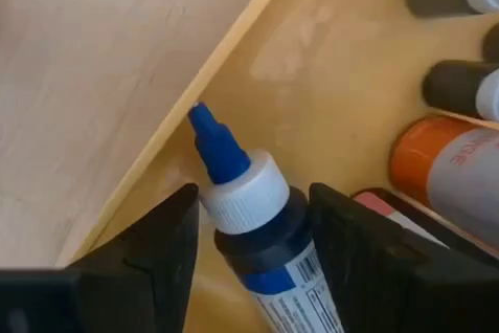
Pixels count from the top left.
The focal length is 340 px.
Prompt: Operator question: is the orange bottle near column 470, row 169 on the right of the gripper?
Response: Yep.

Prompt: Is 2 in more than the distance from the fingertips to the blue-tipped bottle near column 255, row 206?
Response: Yep.

